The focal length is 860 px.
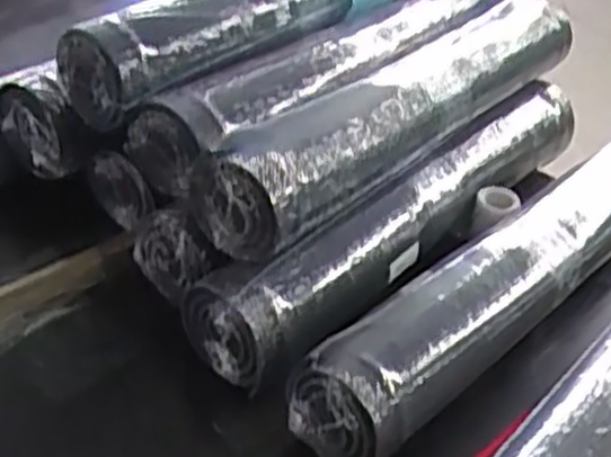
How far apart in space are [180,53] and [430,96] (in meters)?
0.230

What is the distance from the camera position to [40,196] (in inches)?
35.01

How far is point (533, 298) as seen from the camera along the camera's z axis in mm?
759

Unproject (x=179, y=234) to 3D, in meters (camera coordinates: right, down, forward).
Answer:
(-0.111, 0.005, 0.761)

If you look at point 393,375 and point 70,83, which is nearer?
point 393,375

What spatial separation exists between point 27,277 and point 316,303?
0.269 meters

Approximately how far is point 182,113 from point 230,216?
0.374 ft

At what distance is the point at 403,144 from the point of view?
78.5 centimetres

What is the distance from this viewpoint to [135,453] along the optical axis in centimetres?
69.4

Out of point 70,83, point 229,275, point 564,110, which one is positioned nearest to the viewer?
point 229,275

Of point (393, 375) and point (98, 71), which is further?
point (98, 71)

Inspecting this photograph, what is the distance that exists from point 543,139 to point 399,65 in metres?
0.229

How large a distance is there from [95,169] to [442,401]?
397 millimetres

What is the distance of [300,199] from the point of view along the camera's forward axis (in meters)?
0.706

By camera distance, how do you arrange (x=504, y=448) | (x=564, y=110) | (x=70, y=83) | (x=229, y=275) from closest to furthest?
(x=504, y=448), (x=229, y=275), (x=70, y=83), (x=564, y=110)

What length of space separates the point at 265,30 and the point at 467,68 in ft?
0.656

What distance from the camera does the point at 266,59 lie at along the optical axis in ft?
2.743

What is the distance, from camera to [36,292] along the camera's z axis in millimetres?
793

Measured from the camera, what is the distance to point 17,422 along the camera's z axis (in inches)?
28.39

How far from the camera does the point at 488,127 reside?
2.970 feet

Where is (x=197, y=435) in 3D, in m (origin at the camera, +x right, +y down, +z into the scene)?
(-0.089, 0.171, 0.713)

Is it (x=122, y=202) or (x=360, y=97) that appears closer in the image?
(x=360, y=97)

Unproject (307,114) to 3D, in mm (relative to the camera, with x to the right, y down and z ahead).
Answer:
(2, -96, 720)
